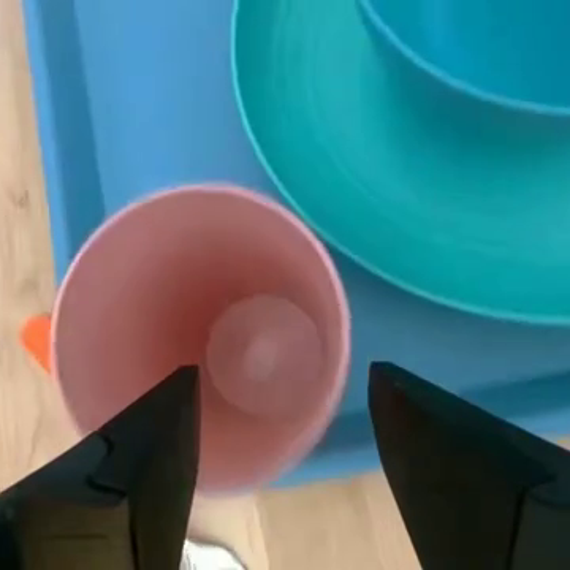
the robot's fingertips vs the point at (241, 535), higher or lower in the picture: higher
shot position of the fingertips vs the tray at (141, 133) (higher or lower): lower
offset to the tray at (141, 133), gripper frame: left 5.8 cm, then up 4.1 cm, then forward 18.2 cm
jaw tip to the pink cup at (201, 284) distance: 7.0 cm
